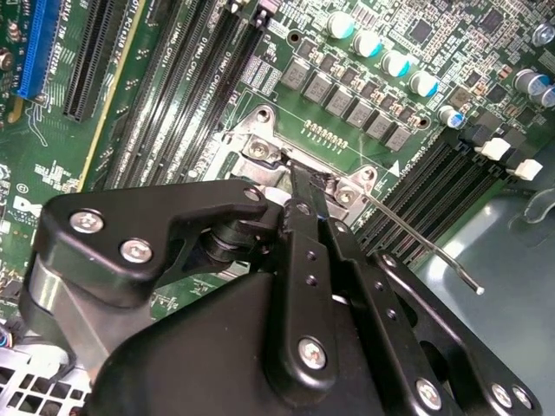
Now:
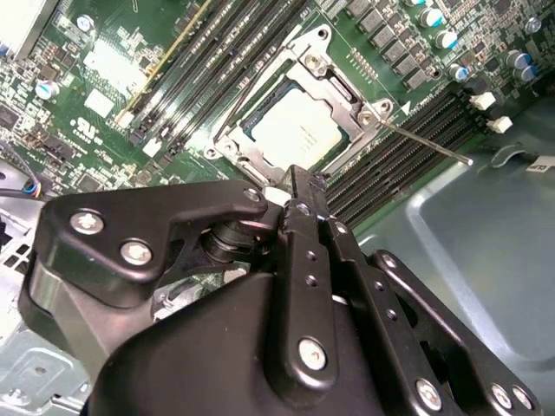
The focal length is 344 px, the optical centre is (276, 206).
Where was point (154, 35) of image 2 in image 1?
[75, 162]
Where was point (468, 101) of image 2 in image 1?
[474, 152]
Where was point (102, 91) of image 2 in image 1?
hidden
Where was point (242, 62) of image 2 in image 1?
[179, 169]
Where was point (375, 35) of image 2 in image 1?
[327, 102]
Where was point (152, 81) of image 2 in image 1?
hidden
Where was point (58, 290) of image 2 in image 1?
on the gripper
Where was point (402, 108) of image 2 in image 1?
[390, 171]
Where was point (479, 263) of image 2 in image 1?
[533, 380]
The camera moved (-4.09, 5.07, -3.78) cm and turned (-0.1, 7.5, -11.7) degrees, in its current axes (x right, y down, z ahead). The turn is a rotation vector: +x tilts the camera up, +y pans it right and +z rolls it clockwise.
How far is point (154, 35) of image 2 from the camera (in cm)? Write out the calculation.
Match in image 1: (75, 162)
Lens distortion: small
With the camera's turn undone = (75, 162) rotated by (0.1, -7.5, 11.7) degrees = (24, 109)
Disparity in x = 24 - 154 = -130 px
Pixels from centre = 24 - 276 = -252 px
Depth = (focal length * move right - pixels from centre * move ahead) / disparity = (344 * (-4.09) - (-252) * (-3.78)) / (-130) = (-1406.96 - 952.56) / (-130) = -2359.52 / (-130) = 18.2 cm
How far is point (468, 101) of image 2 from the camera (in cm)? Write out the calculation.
Match in image 1: (474, 152)
Lens distortion: small
With the camera's turn undone = (474, 152) rotated by (0.1, -7.5, 11.7) degrees = (425, 189)
Disparity in y = 189 - 101 = 88 px
Pixels from centre = 189 - 206 = -17 px
Depth = (focal length * move down - pixels from centre * move ahead) / disparity = (344 * 5.07 - (-17) * (-3.78)) / 88 = (1744.08 - 64.26) / 88 = 1679.82 / 88 = 19.1 cm
